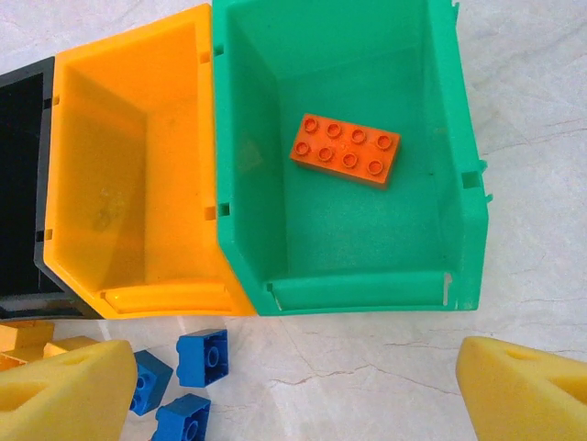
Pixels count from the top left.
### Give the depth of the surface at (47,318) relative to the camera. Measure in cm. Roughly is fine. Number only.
28

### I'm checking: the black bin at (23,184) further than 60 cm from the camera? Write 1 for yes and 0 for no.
0

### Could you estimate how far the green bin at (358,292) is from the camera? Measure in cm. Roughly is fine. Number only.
19

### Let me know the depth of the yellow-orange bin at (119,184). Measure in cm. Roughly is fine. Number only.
27

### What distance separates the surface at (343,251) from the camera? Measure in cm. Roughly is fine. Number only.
23

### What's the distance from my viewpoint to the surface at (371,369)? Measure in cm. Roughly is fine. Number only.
22

